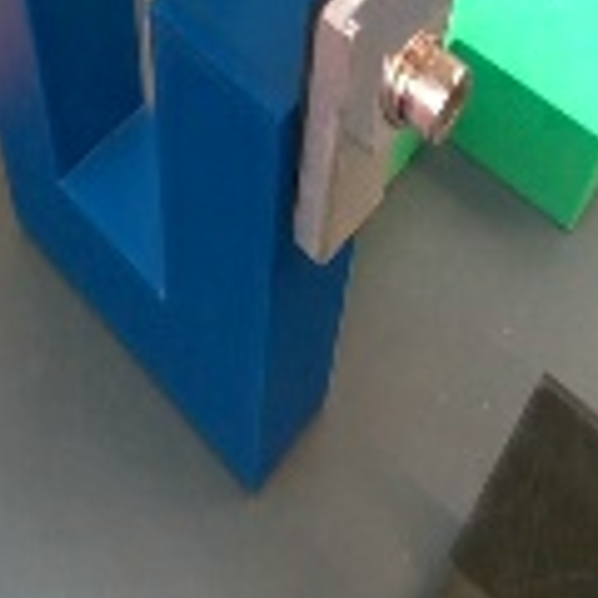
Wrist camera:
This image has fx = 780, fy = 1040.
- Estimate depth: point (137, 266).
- 0.200 metres
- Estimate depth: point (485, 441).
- 0.215 metres
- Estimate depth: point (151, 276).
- 0.199 metres
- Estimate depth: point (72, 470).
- 0.198 metres
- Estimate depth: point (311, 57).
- 0.126 metres
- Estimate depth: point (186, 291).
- 0.184 metres
